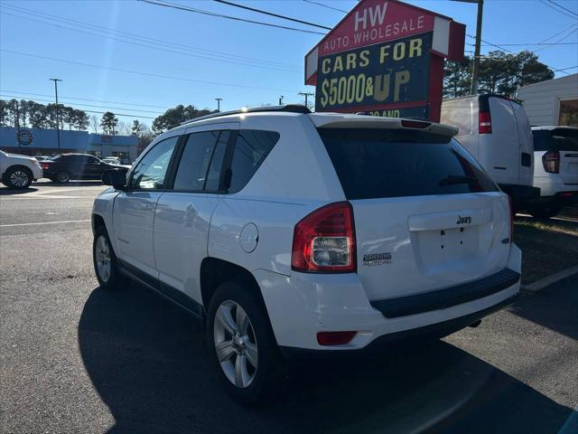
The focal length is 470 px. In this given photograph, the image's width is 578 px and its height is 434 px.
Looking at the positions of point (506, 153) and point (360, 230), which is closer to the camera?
point (360, 230)

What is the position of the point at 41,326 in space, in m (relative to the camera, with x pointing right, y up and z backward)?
(-2.35, -1.04, -4.41)

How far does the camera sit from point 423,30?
7.74m

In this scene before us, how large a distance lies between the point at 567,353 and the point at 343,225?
270cm

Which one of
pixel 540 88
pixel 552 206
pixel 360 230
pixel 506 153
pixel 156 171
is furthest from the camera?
pixel 540 88

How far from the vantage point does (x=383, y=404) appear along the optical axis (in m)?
3.09

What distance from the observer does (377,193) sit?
2.74 metres

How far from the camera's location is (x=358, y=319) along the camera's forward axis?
2502mm

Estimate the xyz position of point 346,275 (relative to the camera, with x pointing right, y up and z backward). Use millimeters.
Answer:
(311, -316, -2521)

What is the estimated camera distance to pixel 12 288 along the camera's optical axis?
18.2 feet

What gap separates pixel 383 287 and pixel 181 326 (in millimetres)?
2532

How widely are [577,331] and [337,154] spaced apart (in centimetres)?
325

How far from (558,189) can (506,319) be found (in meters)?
5.55

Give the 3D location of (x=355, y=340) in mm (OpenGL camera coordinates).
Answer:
(364, -675, -2549)

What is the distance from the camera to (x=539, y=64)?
40156mm

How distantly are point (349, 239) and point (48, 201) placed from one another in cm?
1446

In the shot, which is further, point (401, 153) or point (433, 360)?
point (433, 360)

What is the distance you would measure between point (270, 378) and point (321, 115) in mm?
1670

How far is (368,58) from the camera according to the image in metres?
8.81

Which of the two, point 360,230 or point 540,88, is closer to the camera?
point 360,230

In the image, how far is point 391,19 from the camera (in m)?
8.34

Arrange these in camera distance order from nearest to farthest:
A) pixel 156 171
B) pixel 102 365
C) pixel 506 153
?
pixel 102 365 < pixel 156 171 < pixel 506 153

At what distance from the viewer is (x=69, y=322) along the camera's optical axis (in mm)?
4539
